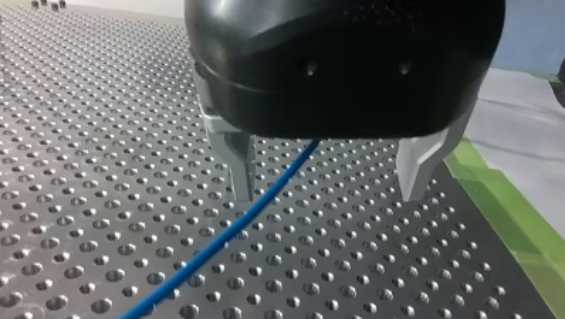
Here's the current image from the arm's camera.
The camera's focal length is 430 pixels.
Please determine whether the spot at (345, 312) is closer to the camera than the spot at (561, 146).
=> Yes
Measure how far the spot at (10, 24) and the spot at (362, 289) are from each other. Use m. No need to be exact.
=> 0.59 m
The spot at (10, 24) — depth, in m? No need to be exact.
=> 0.59 m
